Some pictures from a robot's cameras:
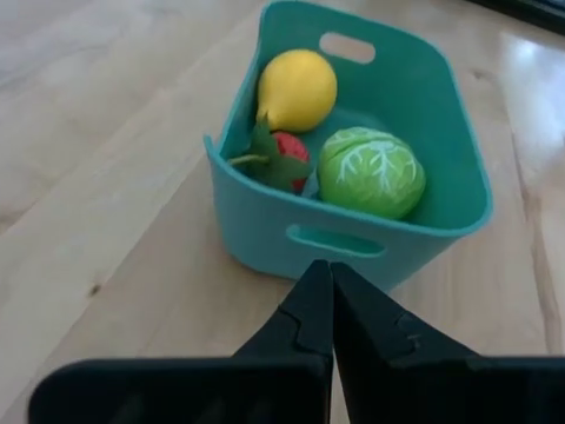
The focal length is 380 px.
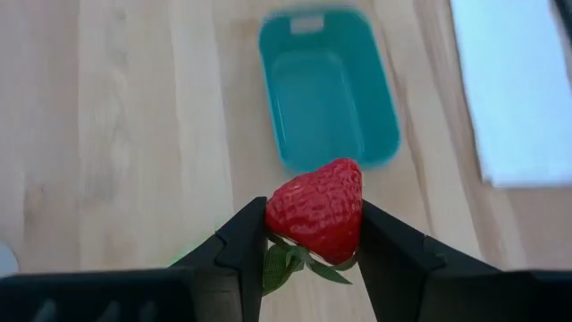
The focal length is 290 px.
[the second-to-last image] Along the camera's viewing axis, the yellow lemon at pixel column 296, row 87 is 19.9 centimetres out.
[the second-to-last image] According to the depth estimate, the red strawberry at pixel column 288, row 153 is 17.1 centimetres from the camera.
